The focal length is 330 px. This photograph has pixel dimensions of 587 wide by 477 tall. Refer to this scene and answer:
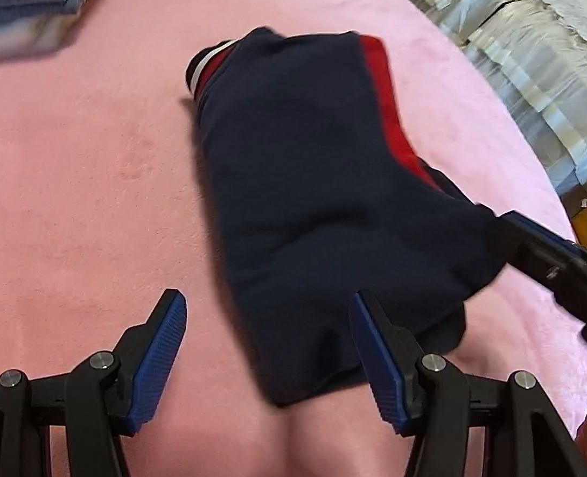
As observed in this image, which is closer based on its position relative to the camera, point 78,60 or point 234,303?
point 234,303

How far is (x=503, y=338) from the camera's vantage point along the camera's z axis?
0.243 meters

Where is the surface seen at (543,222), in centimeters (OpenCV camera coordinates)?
(36.5, -1.5, 38.2)

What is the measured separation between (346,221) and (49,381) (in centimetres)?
14.0

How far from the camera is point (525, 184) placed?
410mm

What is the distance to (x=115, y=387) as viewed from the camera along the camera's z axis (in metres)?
0.065

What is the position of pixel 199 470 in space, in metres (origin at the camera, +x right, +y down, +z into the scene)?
(-0.041, 0.111, 0.125)

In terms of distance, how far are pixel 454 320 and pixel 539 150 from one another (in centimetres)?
108.7

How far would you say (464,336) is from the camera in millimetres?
226

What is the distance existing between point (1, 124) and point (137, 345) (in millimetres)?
212

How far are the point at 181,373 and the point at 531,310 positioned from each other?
0.338 metres

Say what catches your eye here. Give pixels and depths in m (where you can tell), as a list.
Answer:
- covered bed (562, 25)
- pink bed (23, 197): 0.146 m

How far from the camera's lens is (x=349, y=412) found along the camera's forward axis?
0.547ft

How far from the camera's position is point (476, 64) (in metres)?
1.010

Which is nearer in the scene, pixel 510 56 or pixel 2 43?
pixel 2 43

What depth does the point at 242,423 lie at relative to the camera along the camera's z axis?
14.4 centimetres

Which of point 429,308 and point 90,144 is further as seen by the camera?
point 90,144

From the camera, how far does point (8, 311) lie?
11.8 centimetres
